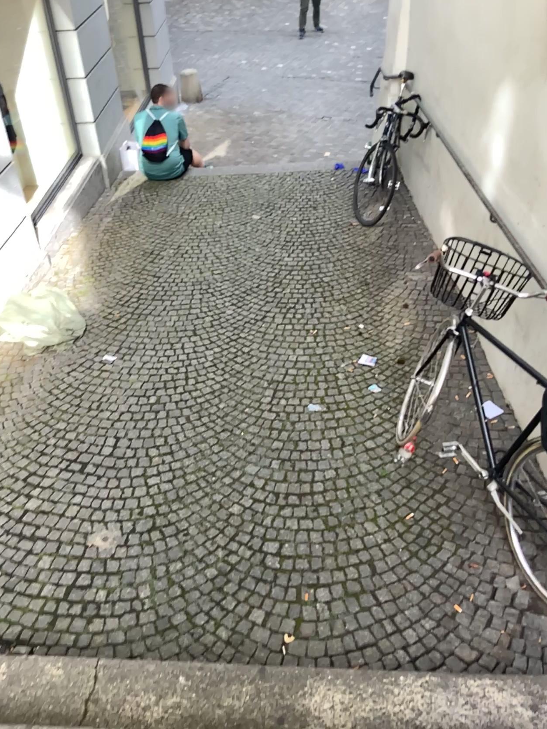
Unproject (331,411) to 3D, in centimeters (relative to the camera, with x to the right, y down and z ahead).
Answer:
(31, 25, 376)

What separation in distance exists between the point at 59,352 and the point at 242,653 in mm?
2376

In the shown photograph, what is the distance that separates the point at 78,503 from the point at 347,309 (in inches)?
87.0

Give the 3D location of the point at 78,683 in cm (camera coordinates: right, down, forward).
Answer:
(-65, 107, 235)

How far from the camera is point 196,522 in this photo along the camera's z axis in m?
3.15

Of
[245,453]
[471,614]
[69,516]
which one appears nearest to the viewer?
[471,614]

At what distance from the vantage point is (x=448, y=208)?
4.58 m

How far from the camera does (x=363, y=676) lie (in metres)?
2.39

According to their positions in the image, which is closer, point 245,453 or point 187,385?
point 245,453

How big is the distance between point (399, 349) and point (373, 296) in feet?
2.16

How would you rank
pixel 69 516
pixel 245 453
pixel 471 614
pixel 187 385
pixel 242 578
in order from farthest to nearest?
1. pixel 187 385
2. pixel 245 453
3. pixel 69 516
4. pixel 242 578
5. pixel 471 614

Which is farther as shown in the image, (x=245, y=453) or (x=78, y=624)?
(x=245, y=453)

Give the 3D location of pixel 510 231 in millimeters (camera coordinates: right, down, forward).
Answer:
(1213, -679, 3561)

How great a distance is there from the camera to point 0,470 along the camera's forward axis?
11.3ft

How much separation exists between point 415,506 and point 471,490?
273mm

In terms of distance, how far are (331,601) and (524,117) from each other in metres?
2.34

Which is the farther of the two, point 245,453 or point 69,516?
point 245,453

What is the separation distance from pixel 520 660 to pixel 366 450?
1220 mm

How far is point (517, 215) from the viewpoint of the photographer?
11.3ft

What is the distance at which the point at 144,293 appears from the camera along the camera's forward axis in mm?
4869

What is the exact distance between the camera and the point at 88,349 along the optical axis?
170 inches

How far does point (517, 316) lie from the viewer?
3.50 m

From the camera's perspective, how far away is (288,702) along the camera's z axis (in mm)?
2239
